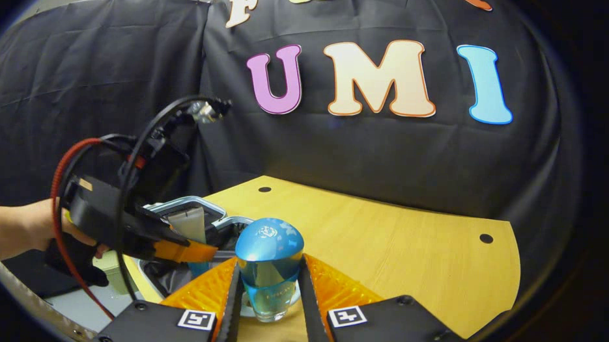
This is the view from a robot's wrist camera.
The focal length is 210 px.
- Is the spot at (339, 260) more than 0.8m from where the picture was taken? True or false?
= False
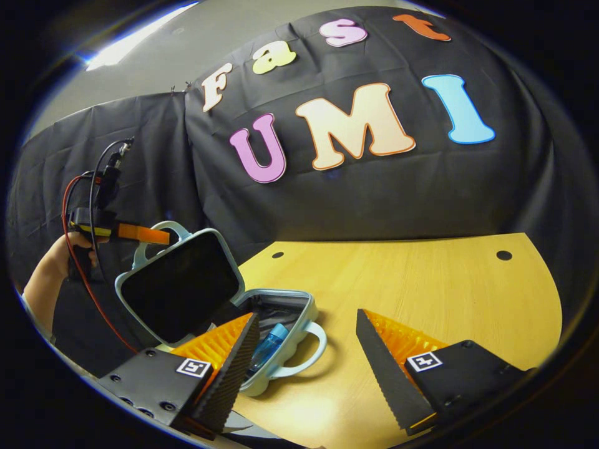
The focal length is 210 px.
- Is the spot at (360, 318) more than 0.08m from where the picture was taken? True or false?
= True
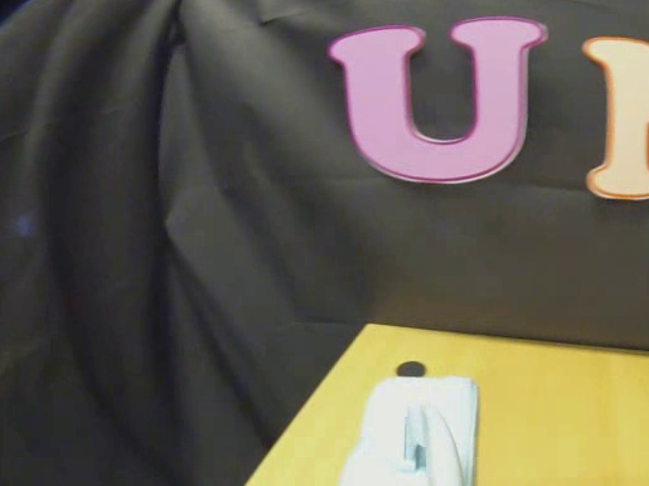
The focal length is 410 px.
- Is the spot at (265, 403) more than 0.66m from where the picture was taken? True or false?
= True
